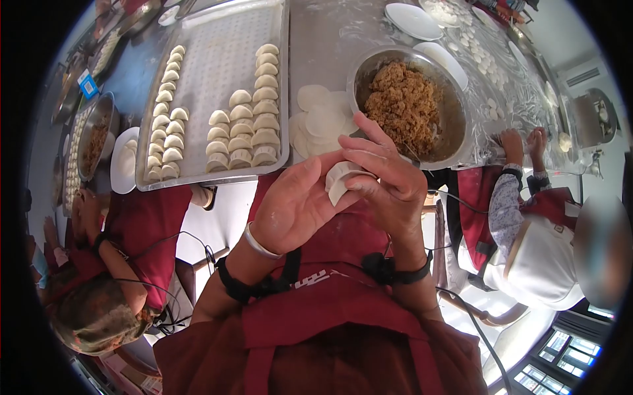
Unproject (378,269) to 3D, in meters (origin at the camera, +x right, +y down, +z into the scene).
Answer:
(0.072, 0.108, 0.287)

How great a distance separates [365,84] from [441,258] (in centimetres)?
60.9

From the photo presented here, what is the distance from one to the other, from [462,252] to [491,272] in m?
0.13

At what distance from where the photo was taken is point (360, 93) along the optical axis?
1.296 ft

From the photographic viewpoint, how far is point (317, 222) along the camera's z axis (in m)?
0.24

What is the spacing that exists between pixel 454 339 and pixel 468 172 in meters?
0.51

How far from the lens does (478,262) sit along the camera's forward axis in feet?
1.48

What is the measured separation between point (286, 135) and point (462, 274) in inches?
26.53

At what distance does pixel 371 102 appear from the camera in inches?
14.94

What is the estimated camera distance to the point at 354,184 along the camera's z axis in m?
0.20

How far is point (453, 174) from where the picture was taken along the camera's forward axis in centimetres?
59.2

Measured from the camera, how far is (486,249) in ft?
1.38

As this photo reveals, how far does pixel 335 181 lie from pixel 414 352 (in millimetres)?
213

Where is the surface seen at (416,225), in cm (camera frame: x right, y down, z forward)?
(10.1, 3.2, 22.5)

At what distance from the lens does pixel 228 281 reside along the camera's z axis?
0.23 m

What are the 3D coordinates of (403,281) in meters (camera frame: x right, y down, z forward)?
(0.110, 0.128, 0.277)

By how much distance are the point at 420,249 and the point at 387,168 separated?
0.13 metres

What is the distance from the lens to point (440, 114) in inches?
16.49
